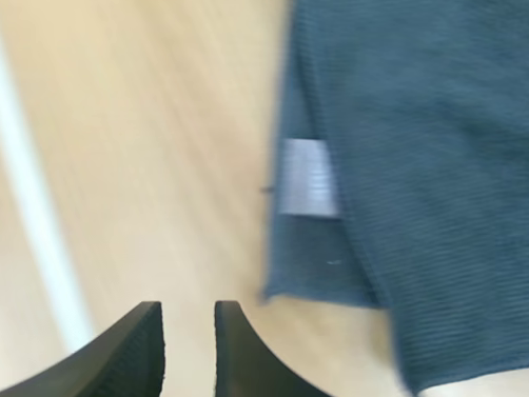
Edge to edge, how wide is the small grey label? Approximately 20 mm.
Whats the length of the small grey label Approximately 32 mm.
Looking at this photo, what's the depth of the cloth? Approximately 165 mm.
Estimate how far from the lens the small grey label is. Approximately 169 mm.
